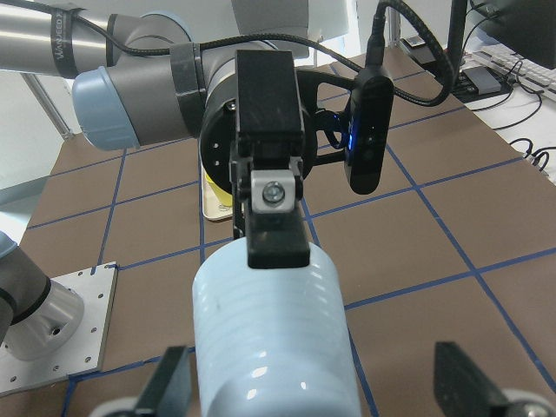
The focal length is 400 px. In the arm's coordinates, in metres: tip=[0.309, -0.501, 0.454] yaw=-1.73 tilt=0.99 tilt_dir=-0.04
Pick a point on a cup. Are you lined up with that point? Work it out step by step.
Cup: pixel (270, 348)
Going straight down, the gripper lands at: (309, 354)
Offset right in the picture ~ -0.015 m
Offset up in the picture ~ 0.001 m
Picture right, in the arm's axes = (cos(yaw), sin(yaw)) = (cos(-1.73), sin(-1.73)) = (-0.159, -0.987)
Picture up, in the arm's axes = (-sin(yaw), cos(yaw)) = (0.987, -0.159)
Move = offset right * picture right + offset up * picture up = -0.015 * (-0.159, -0.987) + 0.001 * (0.987, -0.159) = (0.003, 0.015) m
Goal = tip + move = (0.309, -0.501) + (0.003, 0.015) = (0.312, -0.486) m
Length of the move = sqrt(0.003**2 + 0.015**2) = 0.015 m
Lined up (within 0.02 m)? 0.015 < 0.02, so yes
